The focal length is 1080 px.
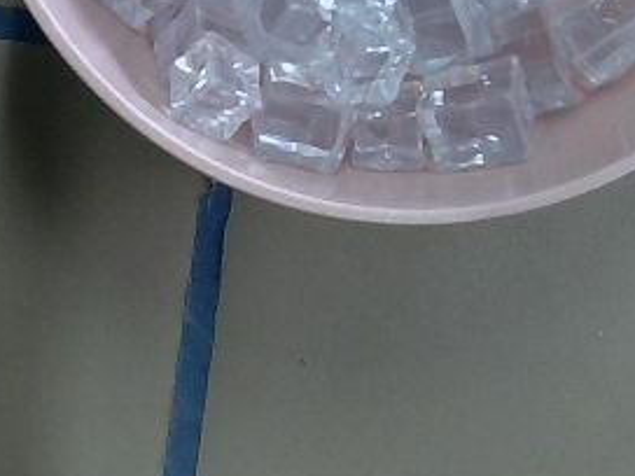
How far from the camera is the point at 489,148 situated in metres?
0.286

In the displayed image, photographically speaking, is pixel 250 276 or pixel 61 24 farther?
pixel 250 276

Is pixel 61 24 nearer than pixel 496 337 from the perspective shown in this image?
Yes

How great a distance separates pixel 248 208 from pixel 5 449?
0.108 meters

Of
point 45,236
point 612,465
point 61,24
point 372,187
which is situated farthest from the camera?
point 612,465

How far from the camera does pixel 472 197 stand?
257 mm

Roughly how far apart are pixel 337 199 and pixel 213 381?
0.361ft

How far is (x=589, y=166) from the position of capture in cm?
25.7

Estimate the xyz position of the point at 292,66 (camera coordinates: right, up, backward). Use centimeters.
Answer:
(-0.6, 4.4, -28.0)

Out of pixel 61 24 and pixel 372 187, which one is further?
pixel 372 187

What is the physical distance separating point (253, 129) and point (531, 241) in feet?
0.372

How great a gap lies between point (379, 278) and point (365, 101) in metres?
0.079

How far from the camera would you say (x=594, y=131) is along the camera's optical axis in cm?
27.6

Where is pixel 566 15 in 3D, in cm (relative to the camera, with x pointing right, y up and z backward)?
(6.3, 5.7, -28.8)

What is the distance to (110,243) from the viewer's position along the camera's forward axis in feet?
1.095

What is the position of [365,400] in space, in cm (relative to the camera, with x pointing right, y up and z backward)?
(1.5, -5.1, -34.5)

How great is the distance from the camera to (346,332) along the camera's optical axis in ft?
1.128

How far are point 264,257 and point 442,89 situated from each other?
85 mm

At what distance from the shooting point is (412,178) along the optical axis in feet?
0.912

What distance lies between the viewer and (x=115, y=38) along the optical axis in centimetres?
27.1

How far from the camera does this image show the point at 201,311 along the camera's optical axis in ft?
1.108

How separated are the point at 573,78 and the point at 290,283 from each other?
105 millimetres

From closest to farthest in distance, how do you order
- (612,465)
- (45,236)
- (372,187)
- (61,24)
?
(61,24) → (372,187) → (45,236) → (612,465)
